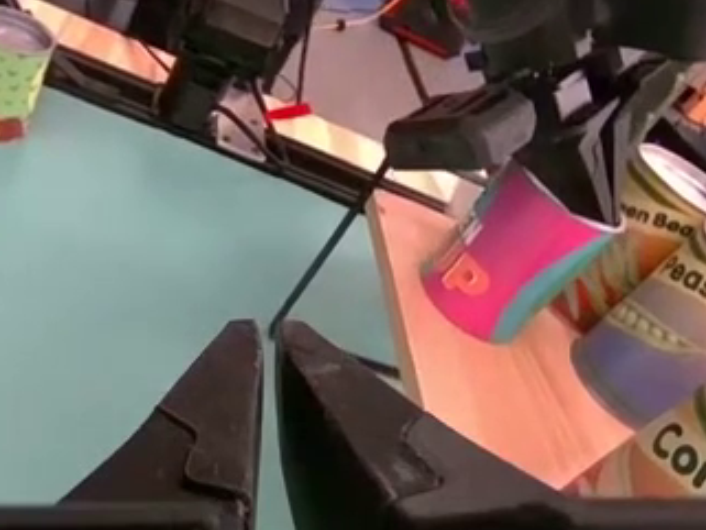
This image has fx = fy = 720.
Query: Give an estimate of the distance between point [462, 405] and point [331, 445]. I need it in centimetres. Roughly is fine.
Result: Roughly 28 centimetres
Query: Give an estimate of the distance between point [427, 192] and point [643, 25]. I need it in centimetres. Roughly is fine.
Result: Roughly 53 centimetres
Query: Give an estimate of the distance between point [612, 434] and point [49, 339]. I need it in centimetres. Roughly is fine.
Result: Roughly 32 centimetres
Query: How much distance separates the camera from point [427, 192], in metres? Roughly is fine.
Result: Roughly 0.83 metres
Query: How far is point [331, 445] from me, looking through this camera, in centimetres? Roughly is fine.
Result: Roughly 8 centimetres
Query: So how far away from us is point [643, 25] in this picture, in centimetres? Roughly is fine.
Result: Roughly 30 centimetres
